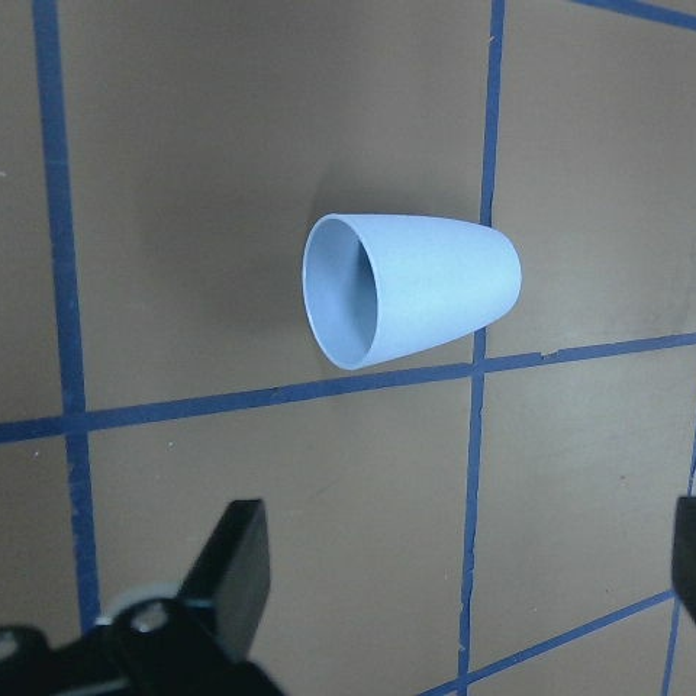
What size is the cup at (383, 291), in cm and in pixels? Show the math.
Physical size ≈ 11.9 cm
Endpoints: (303, 291), (518, 291)
Size in the image = 518 - 303 = 215 px
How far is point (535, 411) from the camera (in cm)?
49.0
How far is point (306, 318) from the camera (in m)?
0.384
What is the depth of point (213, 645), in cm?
9.3
